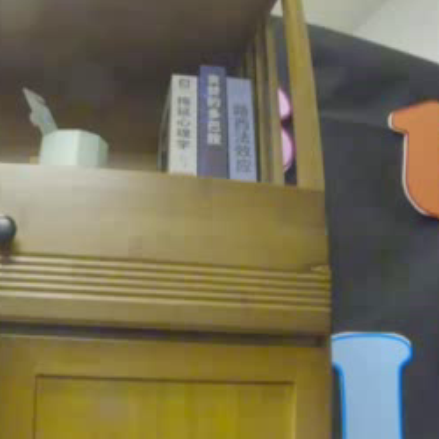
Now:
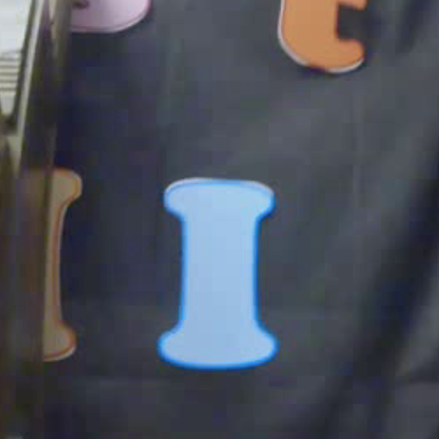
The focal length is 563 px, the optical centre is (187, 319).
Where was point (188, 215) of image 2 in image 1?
[344, 366]
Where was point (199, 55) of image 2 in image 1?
[337, 206]
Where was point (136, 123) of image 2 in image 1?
hidden
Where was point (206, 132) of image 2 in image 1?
[354, 282]
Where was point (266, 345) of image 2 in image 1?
out of view
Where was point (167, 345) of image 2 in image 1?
out of view
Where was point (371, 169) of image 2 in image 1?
out of view
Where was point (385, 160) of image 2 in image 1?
out of view
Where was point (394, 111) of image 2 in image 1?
out of view
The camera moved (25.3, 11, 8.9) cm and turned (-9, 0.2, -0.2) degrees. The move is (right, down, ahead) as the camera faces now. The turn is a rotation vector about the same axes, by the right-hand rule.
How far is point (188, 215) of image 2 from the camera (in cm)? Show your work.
In image 1: (344, 366)
Lens distortion: too large to triangulate
Depth by eye ≈ 79.7 cm
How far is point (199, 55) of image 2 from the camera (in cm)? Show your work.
In image 1: (337, 206)
Lens distortion: too large to triangulate
Depth by eye ≈ 82.2 cm
